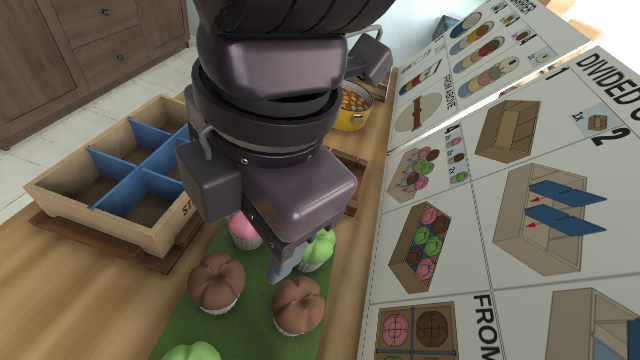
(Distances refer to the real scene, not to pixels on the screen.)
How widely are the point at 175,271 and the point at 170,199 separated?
0.09m

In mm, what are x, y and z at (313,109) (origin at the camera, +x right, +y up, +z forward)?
(-3, 31, 116)

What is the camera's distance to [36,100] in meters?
1.23

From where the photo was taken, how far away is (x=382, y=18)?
1715mm

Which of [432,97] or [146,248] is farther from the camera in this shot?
[432,97]

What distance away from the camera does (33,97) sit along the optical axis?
1214 mm

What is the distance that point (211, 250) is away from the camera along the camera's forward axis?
0.31m

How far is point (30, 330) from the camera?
0.23 meters

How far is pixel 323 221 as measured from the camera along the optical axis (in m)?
0.14

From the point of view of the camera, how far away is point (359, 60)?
0.17 m

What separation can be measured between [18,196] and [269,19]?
1.58 meters

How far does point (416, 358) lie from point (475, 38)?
60.3 cm

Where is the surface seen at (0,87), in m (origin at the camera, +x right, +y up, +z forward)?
(-1.303, 0.377, 1.089)

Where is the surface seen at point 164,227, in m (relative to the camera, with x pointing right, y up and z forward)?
(-0.158, -0.048, 0.271)

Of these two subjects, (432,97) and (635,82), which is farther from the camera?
(432,97)

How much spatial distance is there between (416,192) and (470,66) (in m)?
0.29

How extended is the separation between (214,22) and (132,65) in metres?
2.05

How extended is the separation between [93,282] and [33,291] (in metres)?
0.05

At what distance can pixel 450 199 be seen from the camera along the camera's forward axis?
1.056ft

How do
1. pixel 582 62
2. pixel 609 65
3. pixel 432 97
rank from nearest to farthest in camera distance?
pixel 609 65 → pixel 582 62 → pixel 432 97

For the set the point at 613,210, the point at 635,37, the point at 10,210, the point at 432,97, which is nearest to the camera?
the point at 613,210

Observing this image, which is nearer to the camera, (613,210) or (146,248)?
(613,210)

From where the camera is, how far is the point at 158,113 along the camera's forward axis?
0.40 meters
